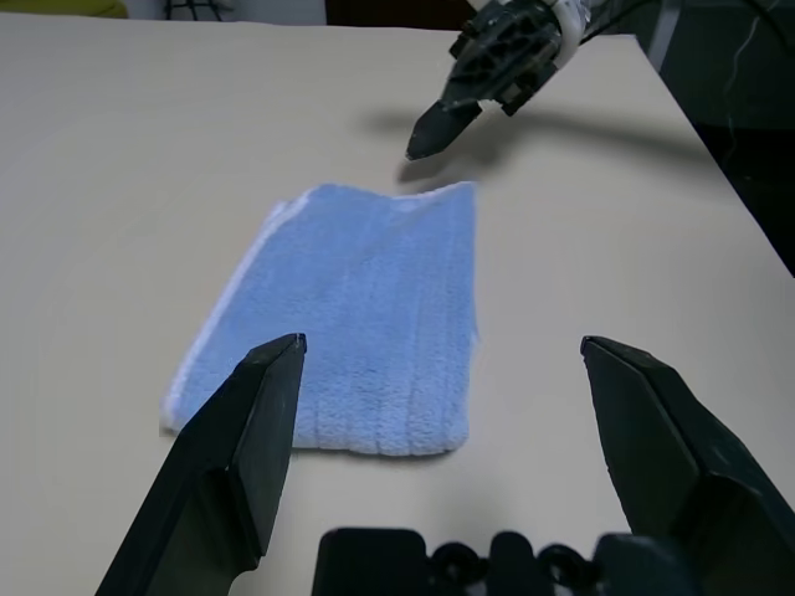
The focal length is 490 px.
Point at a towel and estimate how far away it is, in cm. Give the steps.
Position in the image: (365, 272)
Edges: (217, 302), (475, 322)
Size in the image = √((475 - 217)² + (322 - 302)²) = 259 px
Actual size ≈ 12.8 cm
Depth = focal length × actual size / size in the image = 490 × 12.8 / 259 = 24.2 cm
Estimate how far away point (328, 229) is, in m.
0.28
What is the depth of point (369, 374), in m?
0.21
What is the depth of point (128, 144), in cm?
39.2
